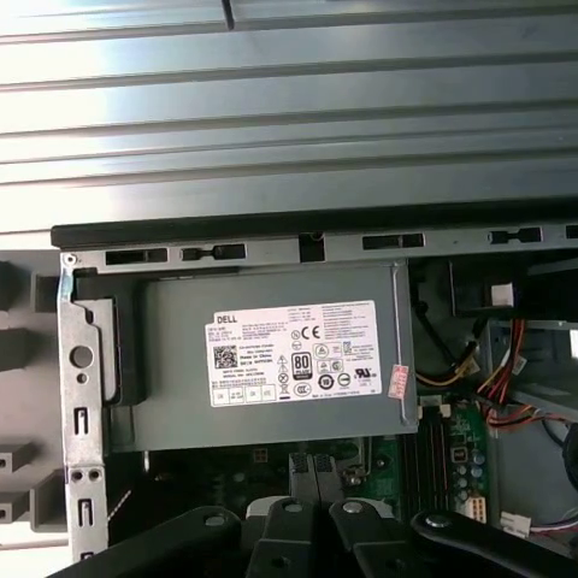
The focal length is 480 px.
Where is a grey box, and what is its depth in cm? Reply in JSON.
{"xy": [176, 418], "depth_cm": 21.3}
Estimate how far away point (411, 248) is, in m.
0.209
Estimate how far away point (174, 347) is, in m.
0.214
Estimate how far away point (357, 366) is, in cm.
21.6
